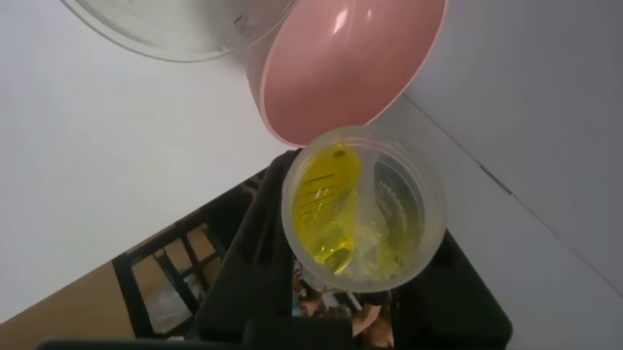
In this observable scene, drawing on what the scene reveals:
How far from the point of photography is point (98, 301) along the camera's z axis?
1652 millimetres

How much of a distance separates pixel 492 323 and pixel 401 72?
23.5 centimetres

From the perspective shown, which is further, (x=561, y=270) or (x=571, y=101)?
(x=561, y=270)

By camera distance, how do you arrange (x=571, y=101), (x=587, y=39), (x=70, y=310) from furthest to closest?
(x=70, y=310)
(x=571, y=101)
(x=587, y=39)

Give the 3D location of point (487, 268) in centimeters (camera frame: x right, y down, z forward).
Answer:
(23.6, 12.0, 41.5)

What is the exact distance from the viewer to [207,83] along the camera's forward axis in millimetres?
246

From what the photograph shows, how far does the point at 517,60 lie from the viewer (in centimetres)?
25.9

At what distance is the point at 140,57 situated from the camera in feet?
0.660

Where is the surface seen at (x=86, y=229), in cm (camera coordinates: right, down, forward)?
(-20.6, 4.8, 29.0)

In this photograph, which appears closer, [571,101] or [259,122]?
[571,101]

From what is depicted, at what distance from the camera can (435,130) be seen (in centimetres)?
40.6

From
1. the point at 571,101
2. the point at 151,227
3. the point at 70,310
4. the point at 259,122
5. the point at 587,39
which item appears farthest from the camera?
the point at 70,310

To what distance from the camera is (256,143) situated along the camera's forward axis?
33.8cm

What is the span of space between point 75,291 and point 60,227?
1.643 meters

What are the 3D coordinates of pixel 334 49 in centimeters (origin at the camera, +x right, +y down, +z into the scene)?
(2.2, -11.2, 27.2)

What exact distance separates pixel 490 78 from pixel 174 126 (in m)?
0.286

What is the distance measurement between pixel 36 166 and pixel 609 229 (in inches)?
18.04

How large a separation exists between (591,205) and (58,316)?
2104mm

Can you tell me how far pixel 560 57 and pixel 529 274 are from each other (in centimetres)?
25.9

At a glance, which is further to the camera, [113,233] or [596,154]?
[113,233]

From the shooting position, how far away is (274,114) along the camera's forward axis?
227 millimetres

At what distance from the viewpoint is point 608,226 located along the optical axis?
0.892 feet

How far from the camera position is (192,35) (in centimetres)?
20.9
